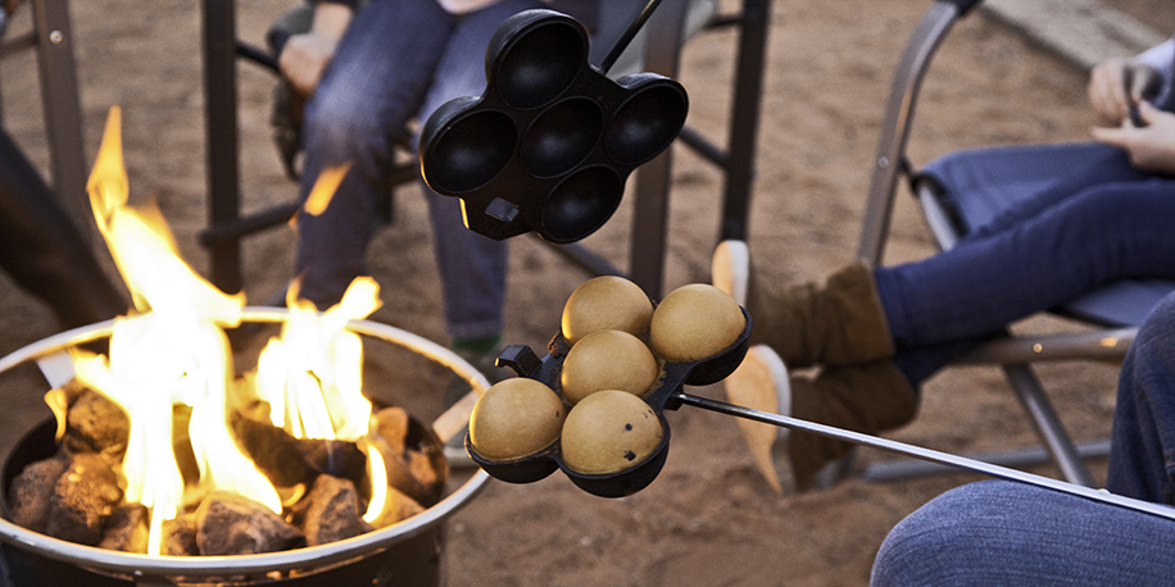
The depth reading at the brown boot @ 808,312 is 1.69 metres.
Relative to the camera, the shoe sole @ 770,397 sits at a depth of 1.60 metres.
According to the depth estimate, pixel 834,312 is 1.68 metres from the camera.
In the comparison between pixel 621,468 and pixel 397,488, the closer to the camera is pixel 621,468.
